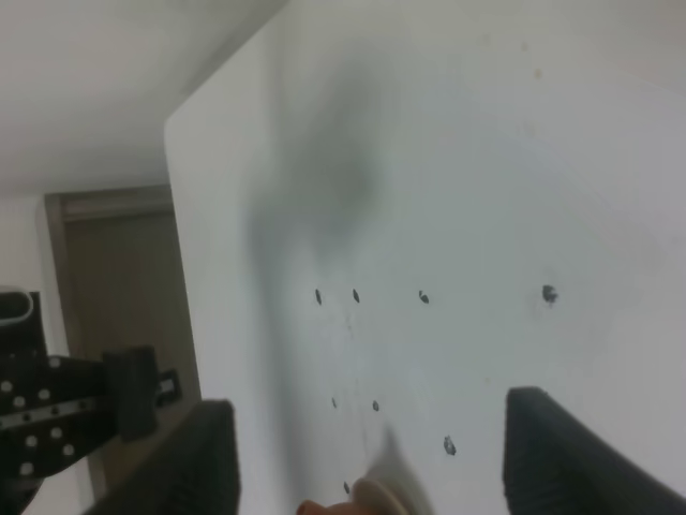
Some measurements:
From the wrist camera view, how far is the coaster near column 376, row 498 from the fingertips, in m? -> 0.345
